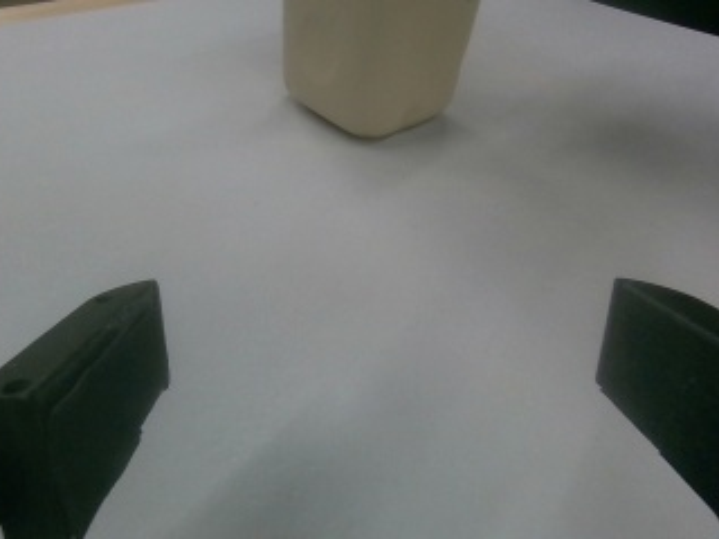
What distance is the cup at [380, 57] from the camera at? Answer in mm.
I'd say 224 millimetres.
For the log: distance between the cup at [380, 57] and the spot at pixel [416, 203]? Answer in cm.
Approximately 6.9 centimetres.
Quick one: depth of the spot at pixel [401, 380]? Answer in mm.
I'd say 156 millimetres.
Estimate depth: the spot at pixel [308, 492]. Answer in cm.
The spot at pixel [308, 492] sits about 12.7 centimetres away.
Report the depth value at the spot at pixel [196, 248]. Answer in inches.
Looks like 7.4 inches.
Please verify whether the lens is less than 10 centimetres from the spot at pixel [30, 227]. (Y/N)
N
